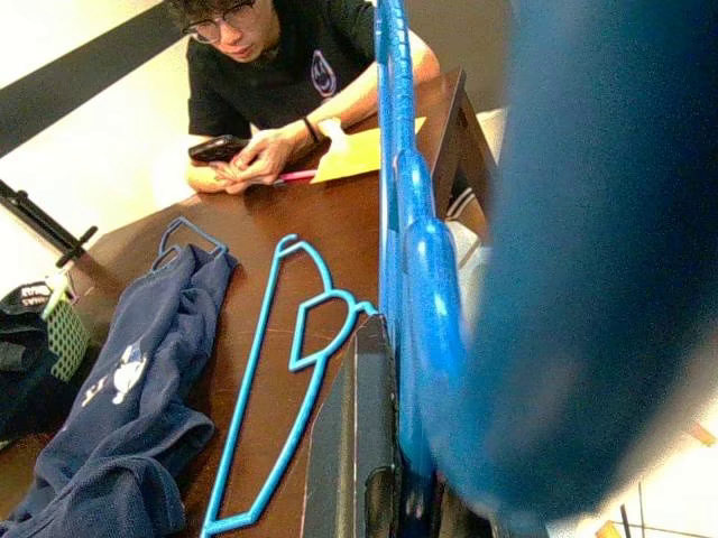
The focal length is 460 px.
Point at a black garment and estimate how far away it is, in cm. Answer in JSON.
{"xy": [328, 34], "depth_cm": 83.0}
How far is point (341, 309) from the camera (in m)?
0.382
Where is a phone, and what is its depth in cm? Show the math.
Position in the image: (226, 146)
Edges: (189, 148), (242, 148)
Size in pixels = 242 - 189 = 53 px
Physical size ~ 7.8 cm
Depth = focal length * physical size / size in pixels = 460 * 7.8 / 53 = 67.7 cm
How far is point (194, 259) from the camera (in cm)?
61.6
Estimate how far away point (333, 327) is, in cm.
36.9
